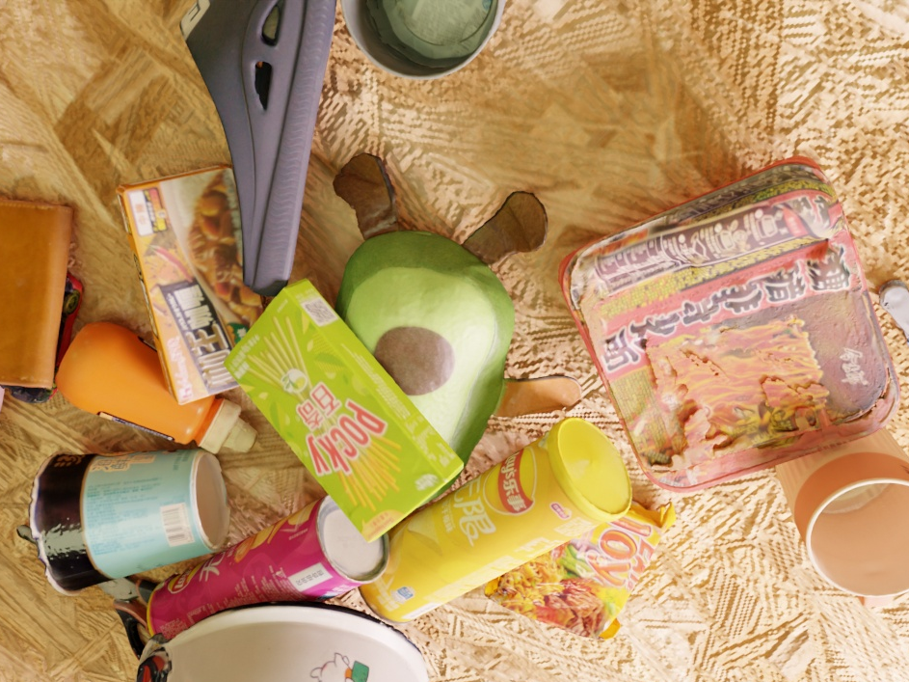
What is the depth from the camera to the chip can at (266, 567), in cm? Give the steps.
Opposite edges: (152, 633), (358, 531)
True size across the view: about 17.5 cm
Apparent size = sqrt((358 - 152)^2 + (633 - 531)^2) = 230 px
Focal length: about 880 px
Depth = focal length * true size / apparent size = 880 * 17.5 / 230 = 67.0 cm
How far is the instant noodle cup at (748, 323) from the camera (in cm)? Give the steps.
Opposite edges: (606, 388), (865, 275)
True size across the view: about 17.8 cm
Apparent size = sqrt((865 - 606)^2 + (388 - 275)^2) = 283 px
Depth = focal length * true size / apparent size = 880 * 17.8 / 283 = 55.3 cm
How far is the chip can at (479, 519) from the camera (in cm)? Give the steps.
Opposite edges: (359, 591), (624, 462)
True size across the view: about 20.7 cm
Apparent size = sqrt((624 - 359)^2 + (591 - 462)^2) = 295 px
Depth = focal length * true size / apparent size = 880 * 20.7 / 295 = 61.7 cm
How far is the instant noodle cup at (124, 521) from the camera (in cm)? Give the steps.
Opposite edges: (20, 534), (222, 475)
True size across the view: about 16.2 cm
Apparent size = sqrt((222 - 20)^2 + (534 - 475)^2) = 210 px
Depth = focal length * true size / apparent size = 880 * 16.2 / 210 = 67.9 cm
